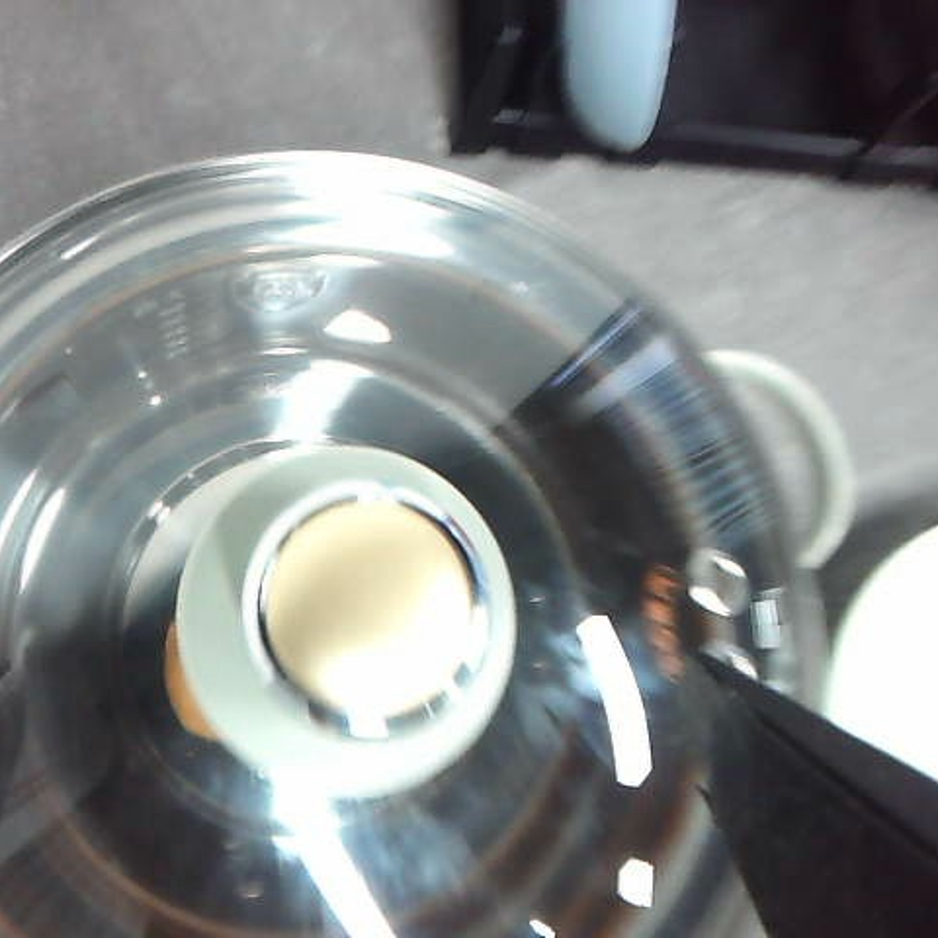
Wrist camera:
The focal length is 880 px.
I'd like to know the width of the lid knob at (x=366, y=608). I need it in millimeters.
It's about 39 mm across.
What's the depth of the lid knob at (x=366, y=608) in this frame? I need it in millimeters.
162 mm from the camera.
